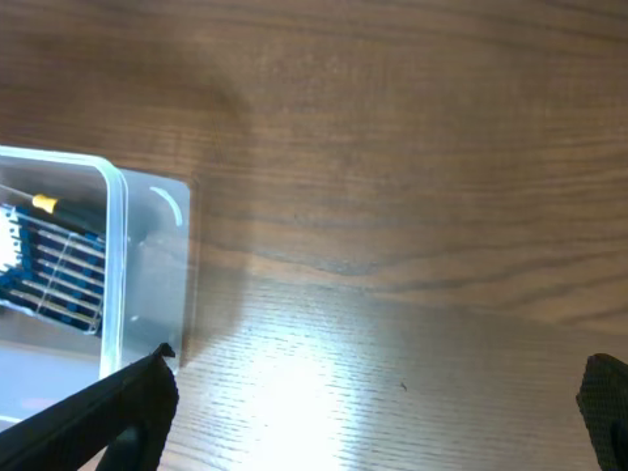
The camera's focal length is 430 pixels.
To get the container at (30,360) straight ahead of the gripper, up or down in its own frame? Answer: down
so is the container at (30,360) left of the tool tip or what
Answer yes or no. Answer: yes
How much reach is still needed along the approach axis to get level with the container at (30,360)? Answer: around 0.219 m
